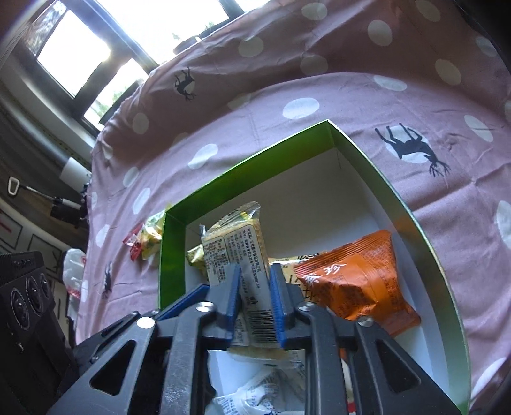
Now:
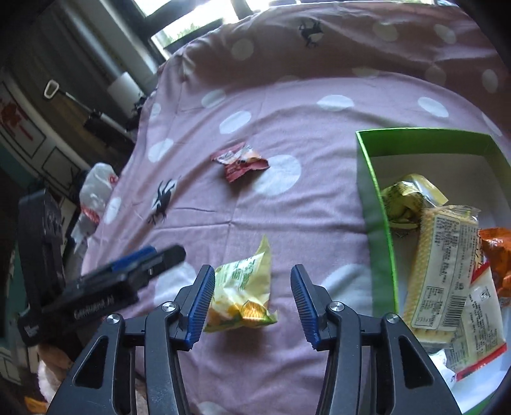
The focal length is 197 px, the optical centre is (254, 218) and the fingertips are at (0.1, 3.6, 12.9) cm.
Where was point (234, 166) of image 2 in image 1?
[133, 249]
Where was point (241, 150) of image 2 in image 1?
[139, 231]
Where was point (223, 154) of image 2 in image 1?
[130, 237]
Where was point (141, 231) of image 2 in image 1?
[100, 305]
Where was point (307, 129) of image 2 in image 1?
[180, 195]
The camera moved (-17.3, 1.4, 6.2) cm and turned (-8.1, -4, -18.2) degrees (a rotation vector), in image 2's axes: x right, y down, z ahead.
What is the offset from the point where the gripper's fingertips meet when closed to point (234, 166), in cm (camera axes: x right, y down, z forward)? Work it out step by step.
Match in image 1: (133, 249)
Lens distortion: too large to triangulate
Depth ≈ 26.7 cm
Right of the camera ≈ -2.8 cm
Down from the camera ≈ -7.2 cm
From the fingertips = (right, down, depth) − fingertips = (-2.8, -7.2, 26.7) − (0.1, 3.6, 12.9) = (-2.9, -10.8, 13.8) cm
Between the fingers? no
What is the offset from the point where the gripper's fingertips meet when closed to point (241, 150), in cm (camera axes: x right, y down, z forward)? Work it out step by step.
Match in image 1: (139, 231)
Lens distortion: too large to triangulate
Depth ≈ 29.7 cm
Right of the camera ≈ -2.0 cm
Down from the camera ≈ -10.7 cm
From the fingertips = (right, down, depth) − fingertips = (-2.0, -10.7, 29.7) − (0.1, 3.6, 12.9) = (-2.1, -14.3, 16.8) cm
Between the fingers? no
